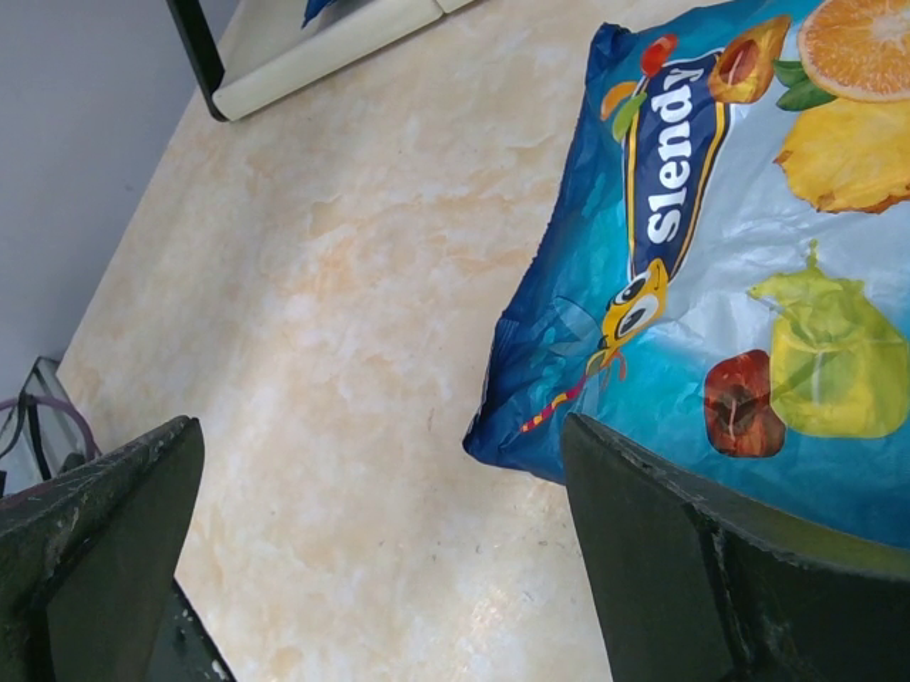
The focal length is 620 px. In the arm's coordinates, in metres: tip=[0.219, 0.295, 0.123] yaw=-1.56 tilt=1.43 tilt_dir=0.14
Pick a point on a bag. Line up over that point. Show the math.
Bag: at (751, 313)
Going straight down, the gripper lands at: (584, 515)
Error right in the picture ≈ 0.076 m
Error up in the picture ≈ 0.034 m
Picture right, in the arm's axes = (cos(yaw), sin(yaw)) = (cos(-1.56), sin(-1.56)) = (0.011, -1.000)
Picture up, in the arm's axes = (-sin(yaw), cos(yaw)) = (1.000, 0.011)
Move = error right · picture right + error up · picture up = 0.076 · (0.011, -1.000) + 0.034 · (1.000, 0.011) = (0.035, -0.076) m
Goal = tip + move = (0.219, 0.295) + (0.035, -0.076) = (0.254, 0.219) m
Distance to move = √(0.035² + (-0.076)²) = 0.084 m
Already lined up (within 0.02 m)? 0.084 ≥ 0.02, so no
